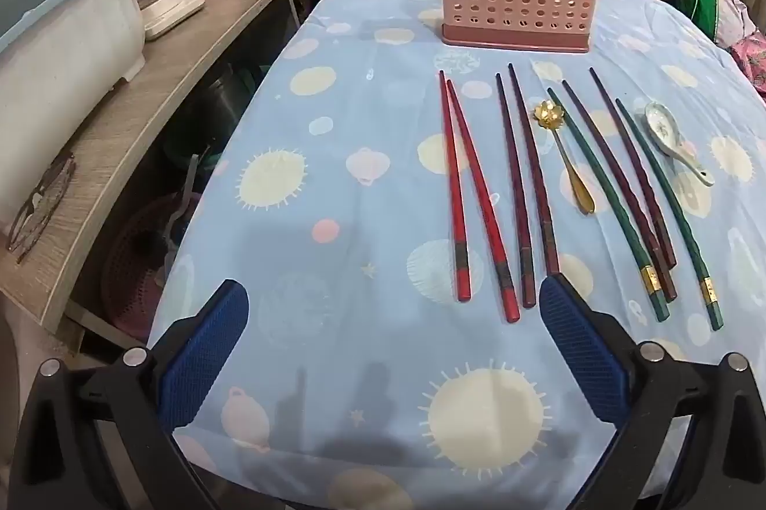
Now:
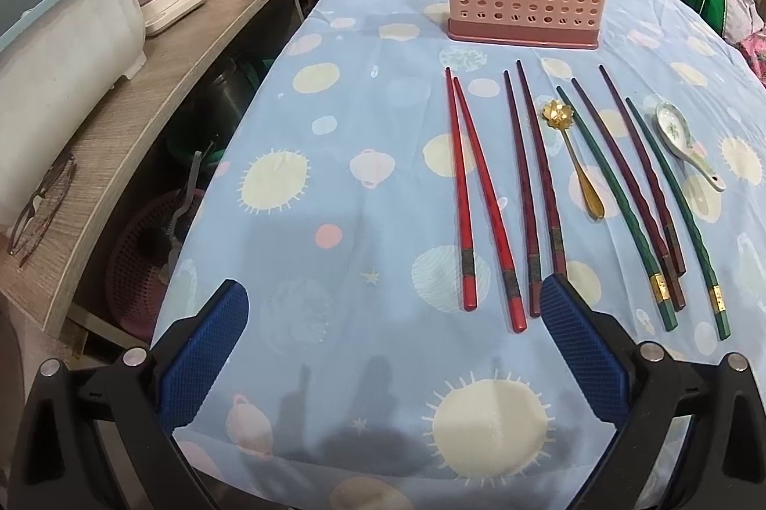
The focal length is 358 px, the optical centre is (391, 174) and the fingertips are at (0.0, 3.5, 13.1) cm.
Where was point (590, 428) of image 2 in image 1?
[590, 425]
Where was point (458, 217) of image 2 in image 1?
[452, 212]
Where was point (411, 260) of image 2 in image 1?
[407, 253]
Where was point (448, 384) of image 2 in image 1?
[444, 374]
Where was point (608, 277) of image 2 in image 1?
[599, 269]
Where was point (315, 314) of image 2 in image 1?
[314, 307]
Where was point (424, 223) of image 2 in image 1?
[420, 218]
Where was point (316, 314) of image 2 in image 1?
[316, 306]
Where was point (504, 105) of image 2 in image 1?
[496, 106]
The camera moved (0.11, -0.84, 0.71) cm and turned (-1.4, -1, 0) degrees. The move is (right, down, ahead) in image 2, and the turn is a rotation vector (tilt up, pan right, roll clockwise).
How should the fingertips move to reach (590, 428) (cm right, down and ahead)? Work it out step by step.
In image 1: (590, 425)
Lens distortion: too large to triangulate
Depth ≈ 13.6 cm
Right of the camera ≈ 11.0 cm
Down from the camera ≈ 14.0 cm
Offset = (right, down, depth) − fingertips = (11.0, 14.0, 13.6) − (0.0, 3.5, 13.1) = (11.0, 10.5, 0.5) cm
Between the fingers? no
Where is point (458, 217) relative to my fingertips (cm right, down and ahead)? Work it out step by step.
In image 1: (452, 212)
Lens distortion: small
Corrected for the turn = (452, 212) rotated by (1.4, 1, 0) degrees = (458, 203)
Parallax in y = 203 − 217 = -14 px
Pixels from centre = 203 − 174 = 29 px
Depth = (focal length × move down − pixels from centre × move ahead) / parallax = (358 × (-0.84) − 29 × 0.71) / (-14) = (-300.72 − 20.59) / (-14) = -321.31 / (-14) = 23.0 cm
Right of the camera = (x − centre x) × depth / focal length = (458 − 391) × 23.0 / 358 = 4.3 cm
Down from the camera = (y − centre y) × depth / focal length = (217 − 174) × 23.0 / 358 = 2.8 cm
Offset = (right, down, depth) − fingertips = (4.3, 2.8, 23.0) − (0.0, 3.5, 13.1) = (4.3, -0.7, 9.9) cm
Between the fingers? no
